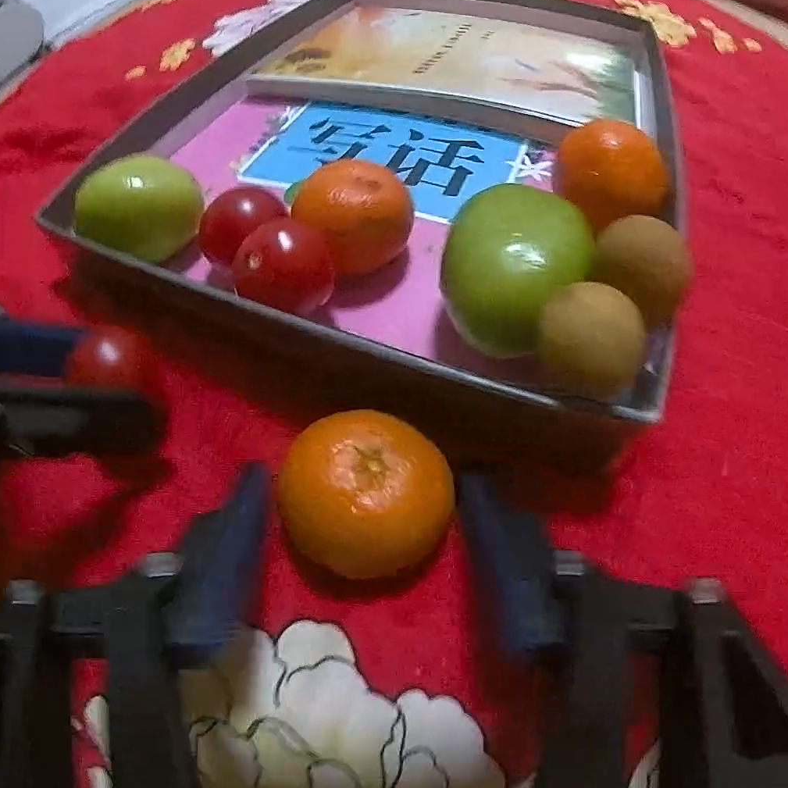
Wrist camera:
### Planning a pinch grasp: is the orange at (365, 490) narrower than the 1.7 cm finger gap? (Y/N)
N

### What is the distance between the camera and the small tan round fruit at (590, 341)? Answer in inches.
3.3 in

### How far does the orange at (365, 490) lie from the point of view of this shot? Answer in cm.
9.8 cm

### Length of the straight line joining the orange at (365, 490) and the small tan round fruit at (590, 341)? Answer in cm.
5.5 cm

